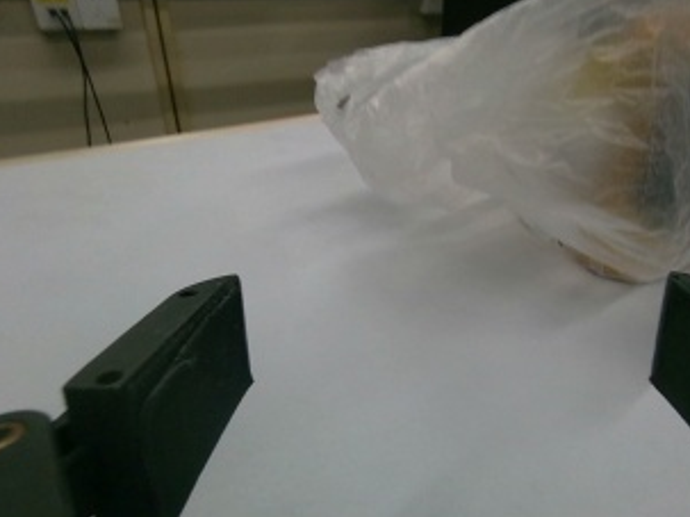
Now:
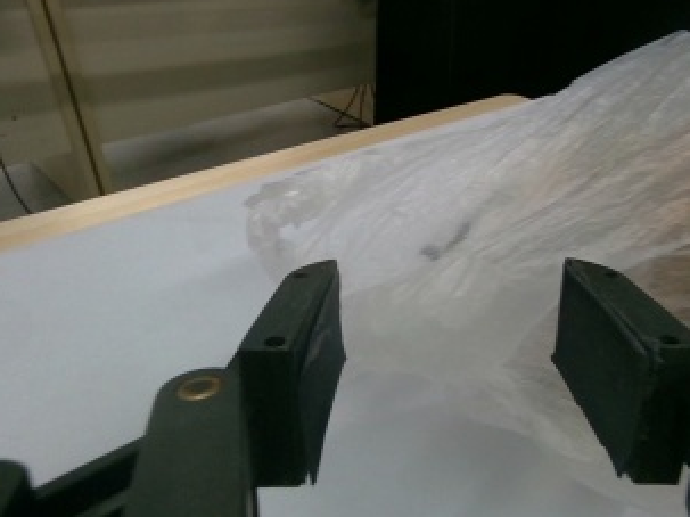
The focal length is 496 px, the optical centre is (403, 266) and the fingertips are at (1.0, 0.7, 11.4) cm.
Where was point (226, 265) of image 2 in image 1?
[303, 158]
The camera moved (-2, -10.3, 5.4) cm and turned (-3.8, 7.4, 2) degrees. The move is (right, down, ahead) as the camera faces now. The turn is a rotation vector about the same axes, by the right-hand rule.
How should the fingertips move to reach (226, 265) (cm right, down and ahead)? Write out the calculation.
Match in image 1: (303, 158)
Lens distortion: small
Without the rotation = (303, 158) rotated by (3.8, -7.4, -2) degrees = (227, 123)
Disparity in y = 123 - 265 = -142 px
Pixels from centre = 123 - 266 = -143 px
Depth = (focal length * move down - pixels from centre * move ahead) / disparity = (496 * (-10.3) - (-143) * 5.4) / (-142) = (-5108.8 - (-772.2)) / (-142) = -4336.6 / (-142) = 30.5 cm
Right of the camera = (x - centre x) * depth / focal length = (226 - 403) * 30.5 / 496 = -10.9 cm
Down from the camera = (y - centre y) * depth / focal length = (265 - 266) * 30.5 / 496 = -0.1 cm
Offset = (right, down, depth) - fingertips = (-10.9, -0.1, 30.5) - (1.0, 0.7, 11.4) = (-11.9, -0.8, 19.1) cm
Would the fingertips close on that exact spot? no
